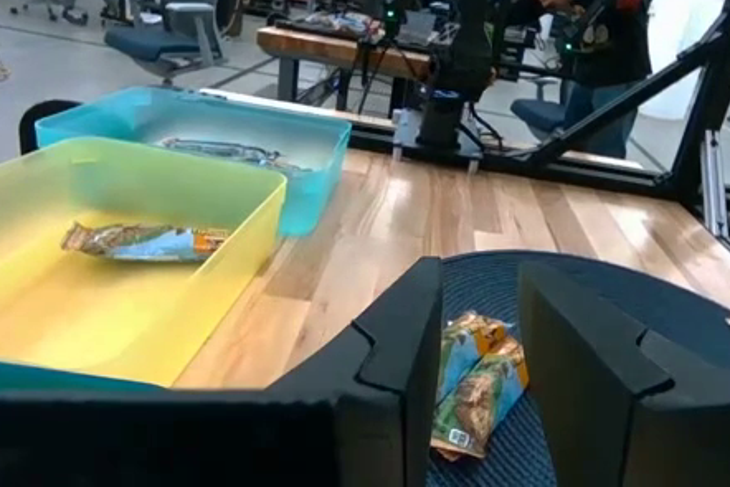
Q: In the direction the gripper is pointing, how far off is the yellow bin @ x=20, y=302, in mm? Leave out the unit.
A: 215
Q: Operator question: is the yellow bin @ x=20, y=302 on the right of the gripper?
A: no
